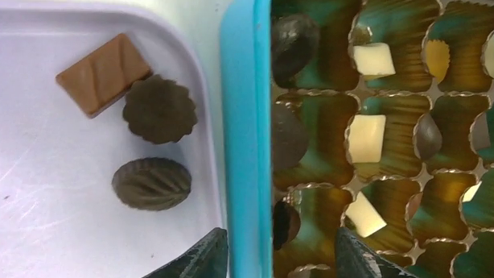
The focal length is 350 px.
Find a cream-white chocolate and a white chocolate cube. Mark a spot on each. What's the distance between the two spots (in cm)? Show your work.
Cream-white chocolate: at (372, 57), depth ≈ 17.5 cm
White chocolate cube: at (368, 126), depth ≈ 19.1 cm
Offset across the image ≈ 3.2 cm
Depth offset = 19.1 − 17.5 = 1.6 cm
Total distance = √(offset across the image² + depth offset²) = √(3.2² + 1.6²) = 3.6 cm
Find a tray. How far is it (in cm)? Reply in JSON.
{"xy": [460, 244], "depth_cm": 21.3}
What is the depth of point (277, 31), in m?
0.158
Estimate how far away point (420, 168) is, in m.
0.188
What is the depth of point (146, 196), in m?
0.164
